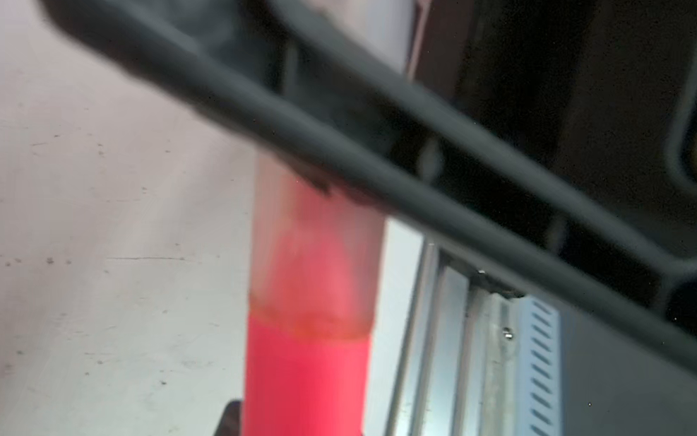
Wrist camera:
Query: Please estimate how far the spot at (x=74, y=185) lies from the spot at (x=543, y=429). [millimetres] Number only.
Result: 349
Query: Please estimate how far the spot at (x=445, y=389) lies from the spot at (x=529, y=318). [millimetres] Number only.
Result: 107
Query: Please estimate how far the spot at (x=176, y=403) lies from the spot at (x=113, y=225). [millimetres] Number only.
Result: 103
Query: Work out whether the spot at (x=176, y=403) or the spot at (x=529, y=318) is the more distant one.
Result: spot at (x=529, y=318)
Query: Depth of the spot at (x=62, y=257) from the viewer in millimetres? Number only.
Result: 252
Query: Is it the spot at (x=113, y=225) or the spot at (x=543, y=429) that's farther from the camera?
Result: spot at (x=543, y=429)
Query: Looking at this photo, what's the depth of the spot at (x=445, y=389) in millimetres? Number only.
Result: 345
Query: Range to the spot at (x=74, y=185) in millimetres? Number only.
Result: 271
